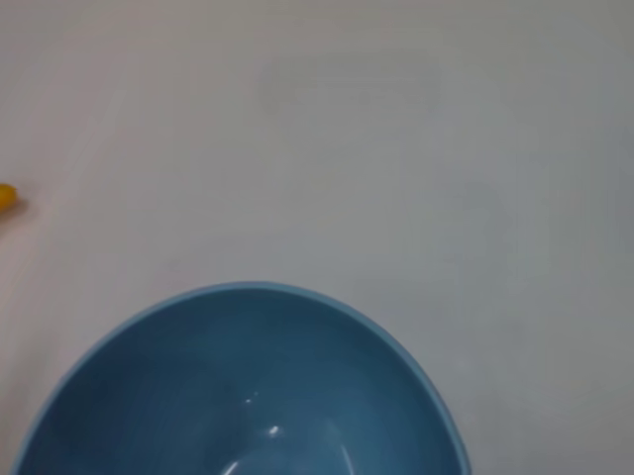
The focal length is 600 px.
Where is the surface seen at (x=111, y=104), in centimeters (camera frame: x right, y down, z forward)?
(-12.6, -8.0, 36.0)

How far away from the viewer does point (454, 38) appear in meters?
0.337

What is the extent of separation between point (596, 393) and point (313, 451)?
11.3 cm

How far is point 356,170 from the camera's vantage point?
30.6 cm

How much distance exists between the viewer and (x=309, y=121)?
12.90 inches

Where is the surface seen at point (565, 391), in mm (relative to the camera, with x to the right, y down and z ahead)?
(95, 60, 239)

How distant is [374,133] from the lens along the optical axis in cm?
31.6

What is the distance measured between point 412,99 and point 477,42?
0.169 feet

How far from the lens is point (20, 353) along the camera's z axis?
0.951ft

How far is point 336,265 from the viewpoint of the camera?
0.282 meters

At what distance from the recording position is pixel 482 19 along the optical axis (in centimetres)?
33.9

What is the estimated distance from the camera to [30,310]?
0.301 m

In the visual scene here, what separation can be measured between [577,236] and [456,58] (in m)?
0.122

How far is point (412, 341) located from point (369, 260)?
0.145 feet

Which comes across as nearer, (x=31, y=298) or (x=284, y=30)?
(x=31, y=298)

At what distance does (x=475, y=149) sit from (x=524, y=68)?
0.188 ft

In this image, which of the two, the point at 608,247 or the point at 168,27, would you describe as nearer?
the point at 608,247

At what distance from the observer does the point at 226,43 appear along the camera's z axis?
1.205 ft

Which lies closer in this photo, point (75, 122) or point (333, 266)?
point (333, 266)

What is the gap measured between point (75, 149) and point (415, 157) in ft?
0.637

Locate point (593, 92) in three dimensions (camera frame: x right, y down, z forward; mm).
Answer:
(135, -73, 303)
